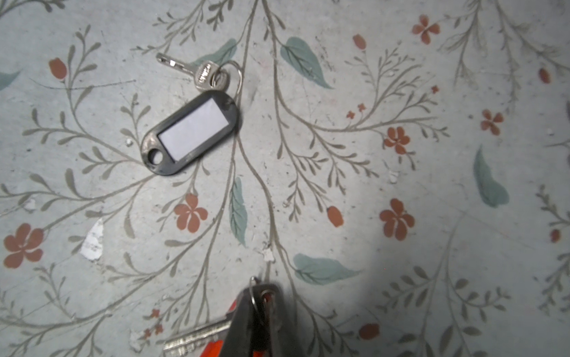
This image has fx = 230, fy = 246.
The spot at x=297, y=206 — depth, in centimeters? 10.8 cm
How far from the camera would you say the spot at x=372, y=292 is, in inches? 4.3 in
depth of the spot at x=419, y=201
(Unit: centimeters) 11.6 cm
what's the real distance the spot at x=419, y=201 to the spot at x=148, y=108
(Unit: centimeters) 13.6 cm
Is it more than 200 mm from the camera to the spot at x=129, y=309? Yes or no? no
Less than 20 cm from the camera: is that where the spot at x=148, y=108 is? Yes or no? yes
